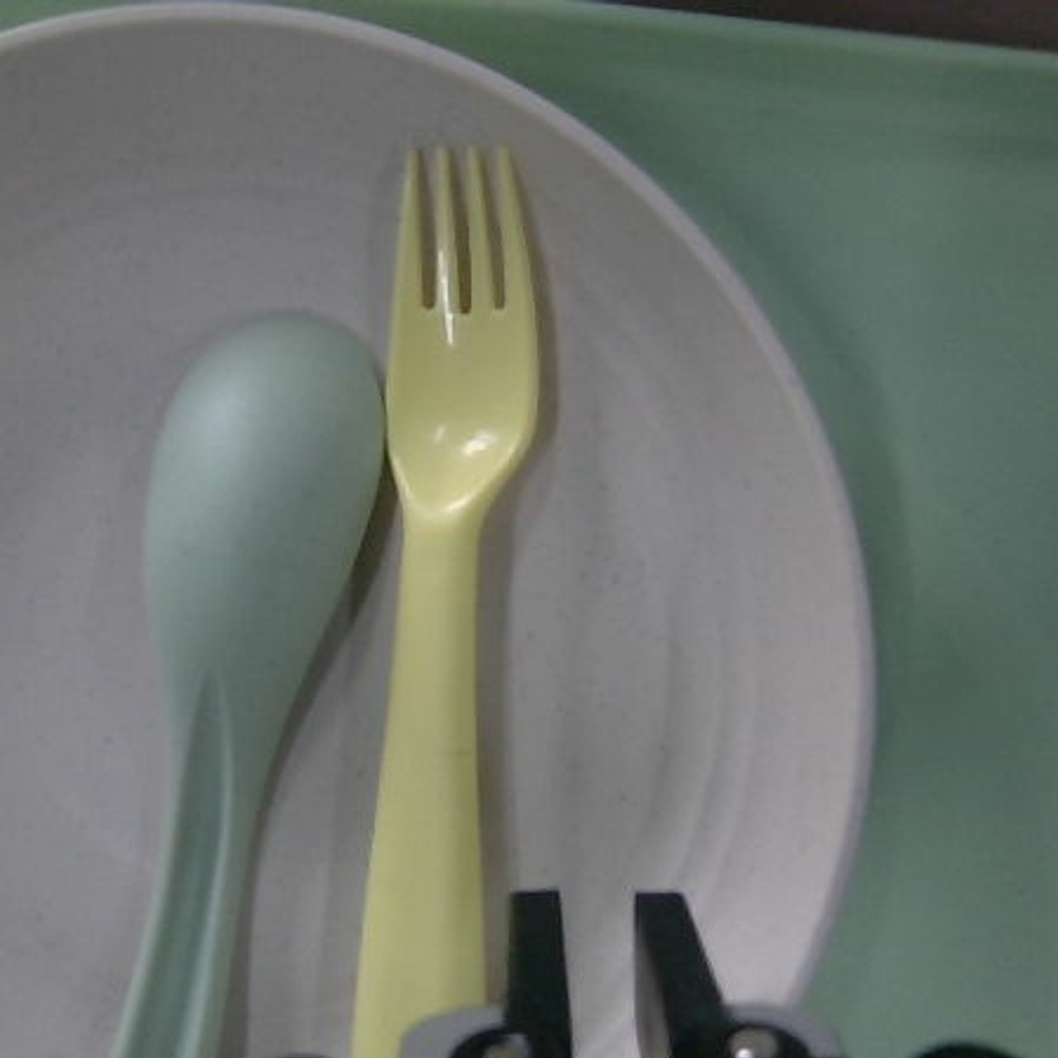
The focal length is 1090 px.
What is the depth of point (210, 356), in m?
0.180
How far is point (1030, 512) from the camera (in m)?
0.180
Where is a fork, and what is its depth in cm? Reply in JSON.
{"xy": [465, 352], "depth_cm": 17.5}
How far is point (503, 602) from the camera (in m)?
0.181
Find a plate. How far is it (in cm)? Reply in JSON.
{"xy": [3, 253], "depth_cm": 17.7}
